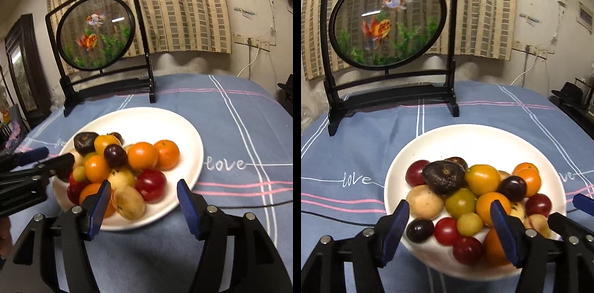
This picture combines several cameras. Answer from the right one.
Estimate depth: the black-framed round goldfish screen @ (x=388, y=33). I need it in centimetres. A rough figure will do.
Estimated at 26cm.

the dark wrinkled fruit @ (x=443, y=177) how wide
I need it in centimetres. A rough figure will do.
Best guess: 4cm.

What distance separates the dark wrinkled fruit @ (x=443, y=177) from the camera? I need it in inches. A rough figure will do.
It's roughly 7in from the lens.

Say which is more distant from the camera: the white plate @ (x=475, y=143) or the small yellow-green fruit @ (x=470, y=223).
Looks like the white plate.

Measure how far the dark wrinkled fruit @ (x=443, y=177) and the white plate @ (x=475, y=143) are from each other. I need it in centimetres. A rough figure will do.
They're about 14cm apart.

